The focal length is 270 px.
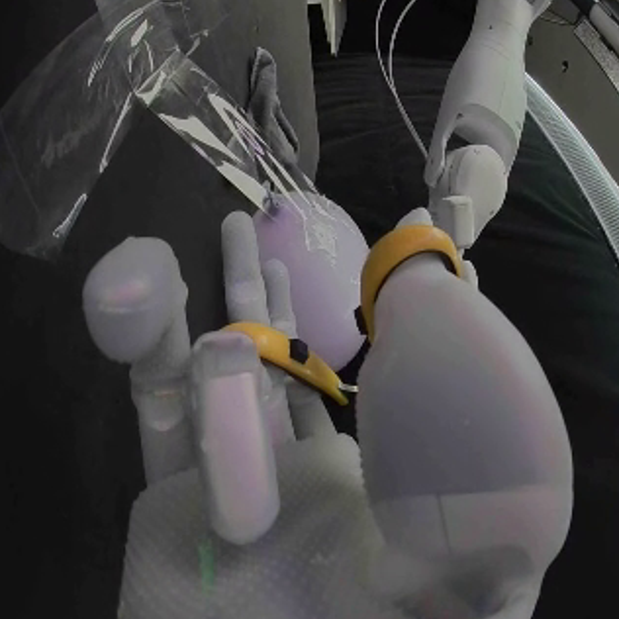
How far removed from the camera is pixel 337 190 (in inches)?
46.15

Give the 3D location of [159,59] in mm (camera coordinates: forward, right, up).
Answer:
(140, -110, 138)

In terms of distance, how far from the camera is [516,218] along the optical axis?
1020mm

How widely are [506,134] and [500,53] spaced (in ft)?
0.316

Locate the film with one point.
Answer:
(89, 106)

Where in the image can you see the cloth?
(275,95)

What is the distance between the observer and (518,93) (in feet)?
0.663

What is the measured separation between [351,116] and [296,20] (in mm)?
1176

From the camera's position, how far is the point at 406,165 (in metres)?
1.213

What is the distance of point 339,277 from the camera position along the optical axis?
0.230 m

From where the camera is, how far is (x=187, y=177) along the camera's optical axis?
0.669 feet

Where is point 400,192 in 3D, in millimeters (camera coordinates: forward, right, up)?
(1128, 414, 436)

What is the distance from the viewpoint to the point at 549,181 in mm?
1107

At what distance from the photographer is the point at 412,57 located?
195.2 cm

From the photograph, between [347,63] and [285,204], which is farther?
[347,63]

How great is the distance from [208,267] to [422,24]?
113.13 inches

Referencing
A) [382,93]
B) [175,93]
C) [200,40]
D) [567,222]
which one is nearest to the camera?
[175,93]

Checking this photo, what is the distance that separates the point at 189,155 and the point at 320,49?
9.042 ft

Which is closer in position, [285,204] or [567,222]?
[285,204]
